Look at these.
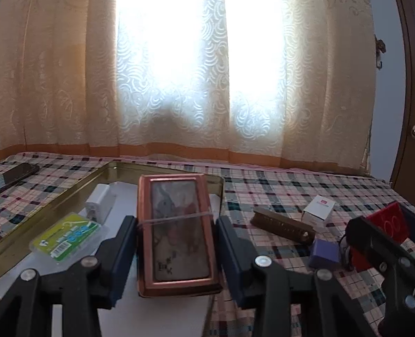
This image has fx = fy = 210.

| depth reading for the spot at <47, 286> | 5.6 cm |
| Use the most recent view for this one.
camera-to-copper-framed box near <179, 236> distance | 10.6 cm |
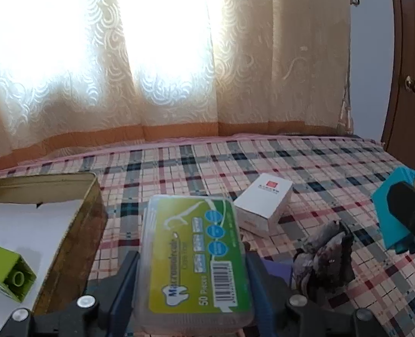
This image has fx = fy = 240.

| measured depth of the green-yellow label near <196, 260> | 10.1 cm |
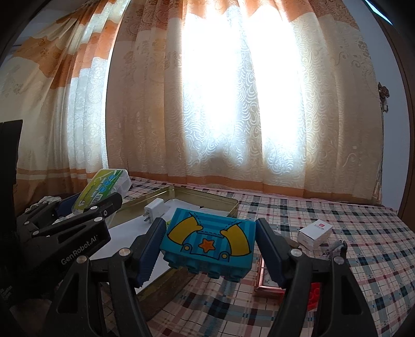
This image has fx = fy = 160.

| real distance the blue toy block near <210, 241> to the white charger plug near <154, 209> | 24.6 cm |
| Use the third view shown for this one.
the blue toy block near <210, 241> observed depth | 10.2 cm |
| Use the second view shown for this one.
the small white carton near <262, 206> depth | 22.1 cm |
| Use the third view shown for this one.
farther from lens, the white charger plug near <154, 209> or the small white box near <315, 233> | the white charger plug |
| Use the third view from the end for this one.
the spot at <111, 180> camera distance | 33.8 cm |
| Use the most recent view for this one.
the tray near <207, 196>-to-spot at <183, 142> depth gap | 16.8 cm |
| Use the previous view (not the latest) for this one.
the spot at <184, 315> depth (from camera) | 7.9 cm |
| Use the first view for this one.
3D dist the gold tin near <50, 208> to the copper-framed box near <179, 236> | 19.0 cm |
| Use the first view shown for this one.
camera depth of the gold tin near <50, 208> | 19.6 cm |
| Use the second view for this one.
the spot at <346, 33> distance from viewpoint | 39.9 cm |
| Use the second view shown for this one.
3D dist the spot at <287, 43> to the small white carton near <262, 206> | 34.2 cm |
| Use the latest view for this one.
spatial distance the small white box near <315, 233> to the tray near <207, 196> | 25.2 cm |
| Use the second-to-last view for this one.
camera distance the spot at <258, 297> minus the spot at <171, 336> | -4.4 cm |
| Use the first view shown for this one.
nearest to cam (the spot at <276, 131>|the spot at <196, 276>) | the spot at <196, 276> |
